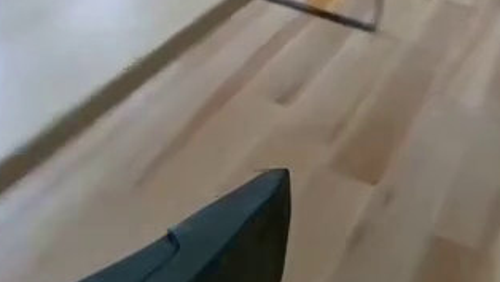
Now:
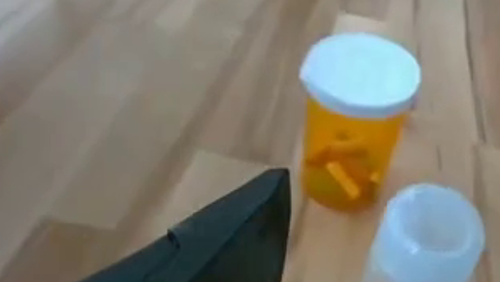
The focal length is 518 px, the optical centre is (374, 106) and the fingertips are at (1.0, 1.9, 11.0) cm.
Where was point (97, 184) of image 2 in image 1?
[456, 216]
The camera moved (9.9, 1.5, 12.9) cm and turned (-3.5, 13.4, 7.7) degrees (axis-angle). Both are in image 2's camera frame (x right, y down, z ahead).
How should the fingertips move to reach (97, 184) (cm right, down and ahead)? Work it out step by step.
In image 1: (456, 216)
Lens distortion: small
With the camera's turn undone = (456, 216) rotated by (3.5, -13.4, -7.7) degrees = (346, 179)
Shift in x = 346 - 97 = 249 px
Pixels from centre = 346 - 374 = -28 px
Depth = (focal length × move right - pixels from centre × move ahead) / shift = (518 × 9.9 - (-28) × 12.9) / 249 = (5128.2 - (-361.2)) / 249 = 5489.4 / 249 = 22.0 cm
Right of the camera = (x - centre x) × depth / focal length = (97 - 374) × 22.0 / 518 = -11.8 cm
Down from the camera = (y - centre y) × depth / focal length = (184 - 106) × 22.0 / 518 = 3.3 cm
Offset = (right, down, depth) - fingertips = (-11.8, 3.3, 22.0) - (1.0, 1.9, 11.0) = (-12.8, 1.4, 11.0) cm
Would the fingertips close on that exact spot? no
